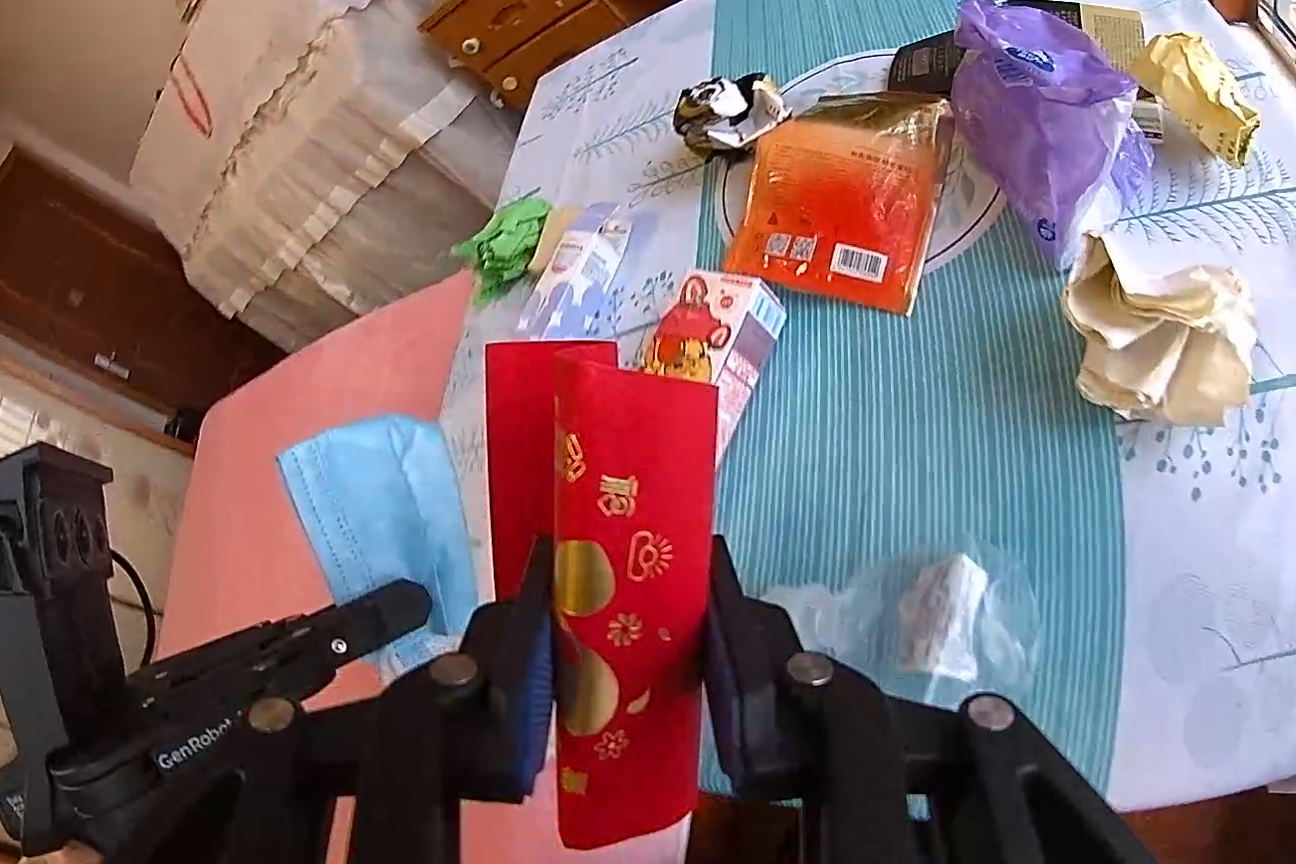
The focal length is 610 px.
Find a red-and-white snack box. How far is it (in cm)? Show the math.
Position in the image: (715, 325)
Edge pixels: (654, 331), (756, 379)
Apparent span = sqrt((756 - 654)**2 + (379 - 331)**2) = 113 px
Real span ~ 6.0 cm
Depth = focal length * real span / apparent span = 610 * 6.0 / 113 = 32.4 cm
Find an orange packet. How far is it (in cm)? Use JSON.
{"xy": [836, 196], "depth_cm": 30.8}
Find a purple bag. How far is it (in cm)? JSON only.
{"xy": [1038, 105], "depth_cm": 20.3}
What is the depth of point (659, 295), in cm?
39.4
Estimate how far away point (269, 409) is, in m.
1.195
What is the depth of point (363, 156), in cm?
125.4
